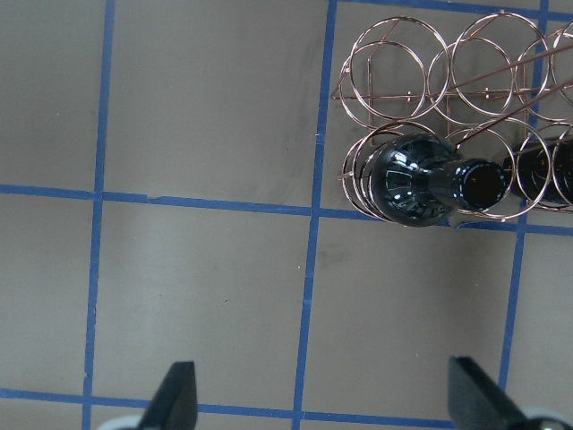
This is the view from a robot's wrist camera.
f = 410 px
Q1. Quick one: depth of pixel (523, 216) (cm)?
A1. 47.3 centimetres

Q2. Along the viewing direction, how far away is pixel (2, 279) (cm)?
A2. 47.0 centimetres

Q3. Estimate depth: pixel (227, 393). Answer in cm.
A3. 48.2 centimetres

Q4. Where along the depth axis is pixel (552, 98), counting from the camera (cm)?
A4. 46.7 centimetres

